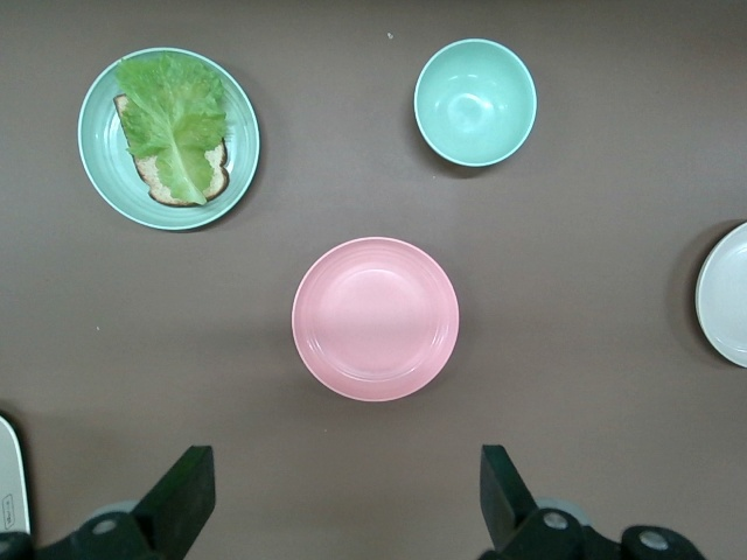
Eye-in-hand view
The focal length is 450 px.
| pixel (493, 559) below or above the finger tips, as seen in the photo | Below. |
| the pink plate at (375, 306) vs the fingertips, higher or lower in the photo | Higher. |
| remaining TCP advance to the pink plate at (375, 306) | 40 cm. |
